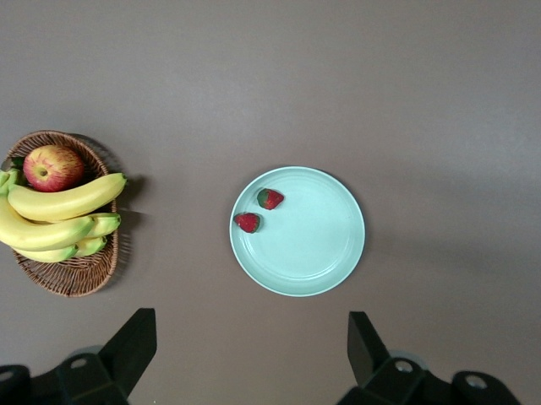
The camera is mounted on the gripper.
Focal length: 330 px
Ignoring perspective, the bigger of the red strawberry at pixel (269,198) and the mint-green plate at pixel (305,248) is the mint-green plate.
Horizontally in the image, the brown wicker basket at pixel (78,276) is, relative to the red strawberry at pixel (269,198), to the left.
Considering only the image's vertical axis, the way the red strawberry at pixel (269,198) lies from the brown wicker basket at pixel (78,276) is up.
Moving the mint-green plate at pixel (305,248) over to the brown wicker basket at pixel (78,276) requires a horizontal shift in the frame to the left.
